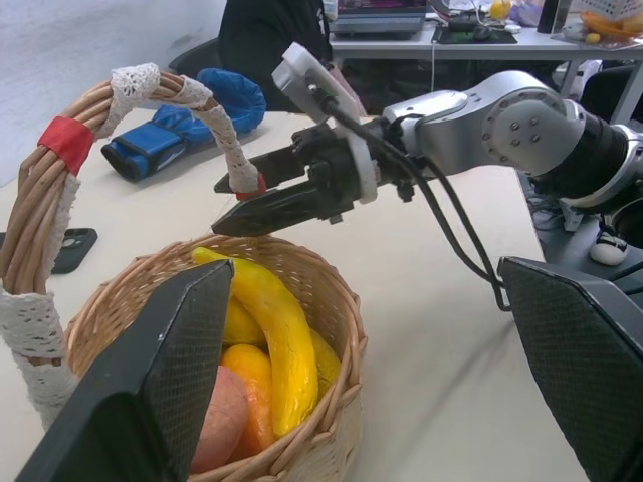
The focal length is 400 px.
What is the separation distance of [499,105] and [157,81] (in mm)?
203

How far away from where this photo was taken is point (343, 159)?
25.0cm

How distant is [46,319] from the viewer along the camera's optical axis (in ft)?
0.45

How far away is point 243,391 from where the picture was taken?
24.7 centimetres

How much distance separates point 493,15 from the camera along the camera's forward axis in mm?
1282

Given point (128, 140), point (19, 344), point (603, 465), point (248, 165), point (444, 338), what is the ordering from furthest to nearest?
point (128, 140) > point (444, 338) > point (248, 165) > point (19, 344) > point (603, 465)

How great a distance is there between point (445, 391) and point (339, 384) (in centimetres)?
14.4

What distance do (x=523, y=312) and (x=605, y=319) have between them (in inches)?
1.06

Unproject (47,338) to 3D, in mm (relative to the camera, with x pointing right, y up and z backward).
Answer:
(-96, -34, -140)

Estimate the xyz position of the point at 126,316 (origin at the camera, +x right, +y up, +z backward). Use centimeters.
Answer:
(-14.8, -5.7, -30.6)

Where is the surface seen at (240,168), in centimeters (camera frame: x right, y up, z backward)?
(-5.0, 4.9, -25.8)

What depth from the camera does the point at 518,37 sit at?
3.699 feet

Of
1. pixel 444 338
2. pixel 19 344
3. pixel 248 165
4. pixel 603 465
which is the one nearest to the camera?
pixel 603 465

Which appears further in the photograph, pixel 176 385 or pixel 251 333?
pixel 251 333

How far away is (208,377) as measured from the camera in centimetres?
8.2

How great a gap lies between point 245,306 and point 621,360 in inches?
10.14

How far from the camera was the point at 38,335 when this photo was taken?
0.14 meters

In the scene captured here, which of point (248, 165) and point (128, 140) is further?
point (128, 140)

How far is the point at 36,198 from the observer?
0.424ft

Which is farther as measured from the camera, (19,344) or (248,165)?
(248,165)

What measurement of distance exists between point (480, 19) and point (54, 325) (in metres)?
1.50

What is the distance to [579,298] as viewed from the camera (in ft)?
0.23
